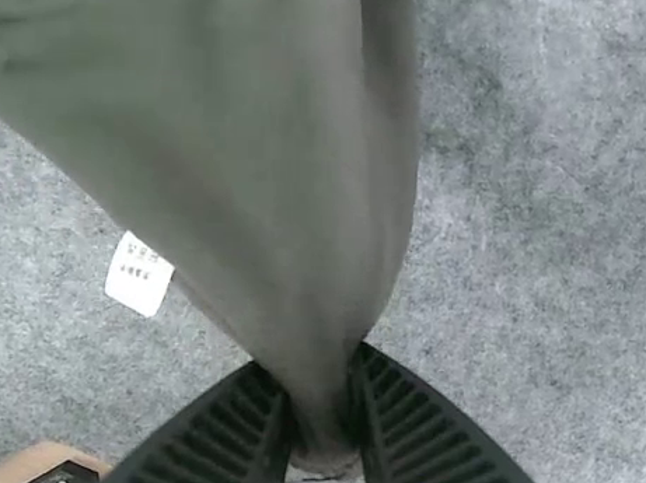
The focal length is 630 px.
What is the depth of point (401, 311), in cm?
24.9
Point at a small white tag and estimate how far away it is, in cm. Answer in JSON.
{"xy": [138, 280], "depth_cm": 23.3}
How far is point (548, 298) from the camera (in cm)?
25.4
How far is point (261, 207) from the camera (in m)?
0.143
